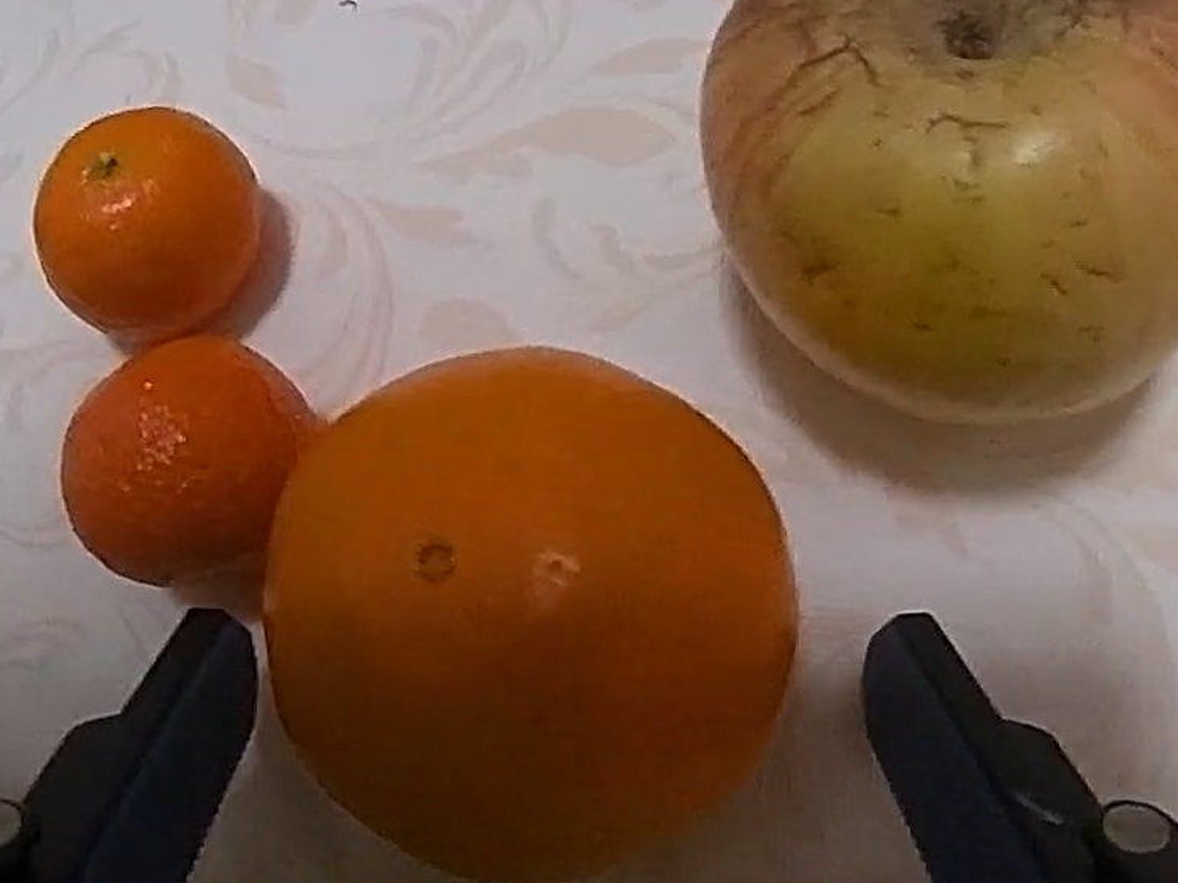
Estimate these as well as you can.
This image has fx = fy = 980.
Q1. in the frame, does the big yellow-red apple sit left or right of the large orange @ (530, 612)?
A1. Right.

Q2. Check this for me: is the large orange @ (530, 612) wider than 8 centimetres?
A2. No.

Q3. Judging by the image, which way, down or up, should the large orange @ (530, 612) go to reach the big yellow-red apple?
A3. Up.

